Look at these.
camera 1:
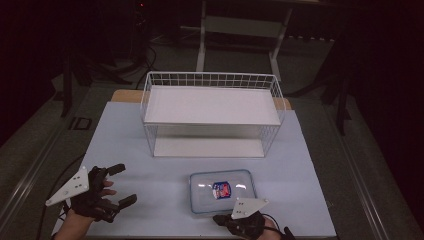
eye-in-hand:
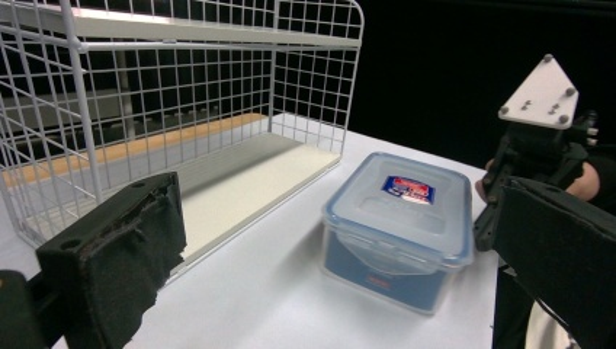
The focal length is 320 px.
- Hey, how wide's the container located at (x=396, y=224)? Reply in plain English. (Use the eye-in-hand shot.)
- About 0.125 m.
